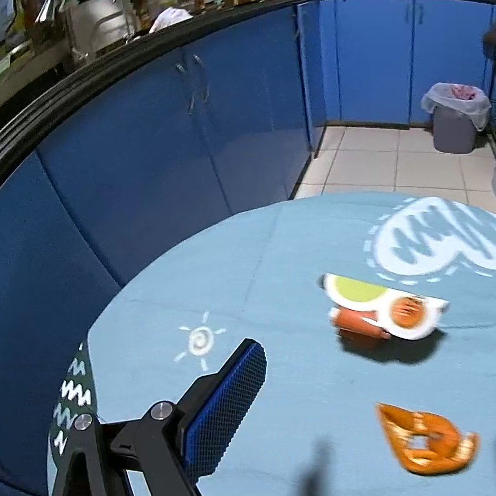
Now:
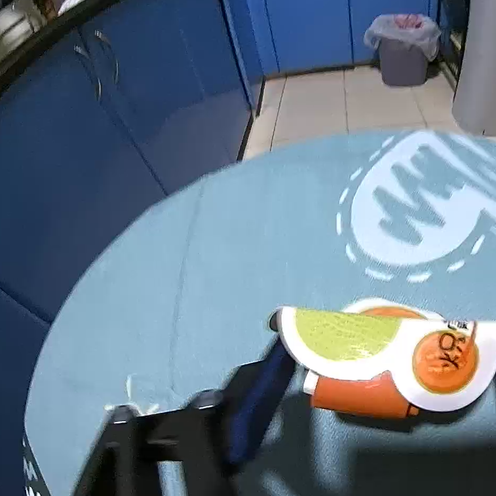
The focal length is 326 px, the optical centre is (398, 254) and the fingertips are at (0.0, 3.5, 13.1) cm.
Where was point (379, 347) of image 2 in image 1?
[373, 298]
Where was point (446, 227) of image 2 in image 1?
[433, 257]
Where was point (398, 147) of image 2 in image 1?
[415, 204]
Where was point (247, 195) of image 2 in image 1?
[310, 219]
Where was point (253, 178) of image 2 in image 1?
[314, 209]
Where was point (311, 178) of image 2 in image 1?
[352, 215]
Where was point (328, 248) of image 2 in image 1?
[356, 257]
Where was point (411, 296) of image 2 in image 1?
[401, 289]
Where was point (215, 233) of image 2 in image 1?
[286, 237]
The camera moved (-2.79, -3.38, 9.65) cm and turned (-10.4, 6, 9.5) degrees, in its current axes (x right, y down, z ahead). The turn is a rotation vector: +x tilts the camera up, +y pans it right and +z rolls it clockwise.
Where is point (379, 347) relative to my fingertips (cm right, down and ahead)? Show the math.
Match in image 1: (373, 298)
Lens distortion: small
With the camera's turn undone = (373, 298) rotated by (10.4, -6, -9.5) degrees = (341, 245)
Parallax in y = 245 − 347 = -102 px
Pixels from centre = 245 − 254 = -9 px
Depth = (focal length × move down − pixels from centre × move ahead) ÷ parallax = (326 × (-3.38) − (-9) × 9.65) ÷ (-102) = (-1101.88 − (-86.85)) ÷ (-102) = -1015.03 ÷ (-102) = 10.0 cm
Right of the camera = (x − centre x) × depth ÷ focal length = (379 − 398) × 10.0 ÷ 326 = -0.6 cm
Down from the camera = (y − centre y) × depth ÷ focal length = (347 − 254) × 10.0 ÷ 326 = 2.9 cm
Offset = (right, down, depth) − fingertips = (-0.6, 2.9, 10.0) − (0.0, 3.5, 13.1) = (-0.6, -0.6, -3.1) cm
Is that point where the fingertips would close? maybe
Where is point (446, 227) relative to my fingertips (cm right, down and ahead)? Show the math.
Match in image 1: (433, 257)
Lens distortion: small
With the camera's turn undone = (433, 257) rotated by (10.4, -6, -9.5) degrees = (394, 195)
Parallax in x = 394 − 446 = -52 px
Pixels from centre = 394 − 398 = -4 px
Depth = (focal length × move right − pixels from centre × move ahead) ÷ parallax = (326 × (-2.79) − (-4) × 9.65) ÷ (-52) = (-909.54 − (-38.6)) ÷ (-52) = -870.94 ÷ (-52) = 16.7 cm
Right of the camera = (x − centre x) × depth ÷ focal length = (446 − 398) × 16.7 ÷ 326 = 2.5 cm
Down from the camera = (y − centre y) × depth ÷ focal length = (227 − 254) × 16.7 ÷ 326 = -1.4 cm
Offset = (right, down, depth) − fingertips = (2.5, -1.4, 16.7) − (0.0, 3.5, 13.1) = (2.5, -4.9, 3.6) cm
Is that point where the fingertips would close? no
